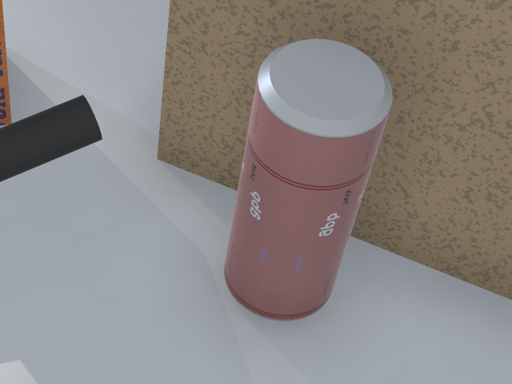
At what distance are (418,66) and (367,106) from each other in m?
0.05

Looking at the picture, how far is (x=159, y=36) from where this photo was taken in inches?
23.67

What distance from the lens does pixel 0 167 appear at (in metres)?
0.45

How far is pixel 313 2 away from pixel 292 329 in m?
0.15

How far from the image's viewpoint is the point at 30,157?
449 mm

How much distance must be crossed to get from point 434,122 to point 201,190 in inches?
5.34

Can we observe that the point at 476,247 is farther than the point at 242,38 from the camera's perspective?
Yes

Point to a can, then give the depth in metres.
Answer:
(303, 175), 0.403 metres

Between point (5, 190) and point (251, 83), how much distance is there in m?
0.14

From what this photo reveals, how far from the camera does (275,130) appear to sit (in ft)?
1.29

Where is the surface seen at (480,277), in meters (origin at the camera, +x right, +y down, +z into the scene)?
(0.110, 0.042, 0.507)

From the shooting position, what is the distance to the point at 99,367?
457mm

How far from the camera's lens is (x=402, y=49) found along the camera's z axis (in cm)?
42.9

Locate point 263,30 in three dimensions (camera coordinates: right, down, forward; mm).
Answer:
(3, -70, 451)

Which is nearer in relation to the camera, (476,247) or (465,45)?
(465,45)

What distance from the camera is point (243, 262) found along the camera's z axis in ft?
1.51

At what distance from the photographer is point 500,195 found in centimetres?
46.5

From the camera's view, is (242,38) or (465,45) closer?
(465,45)
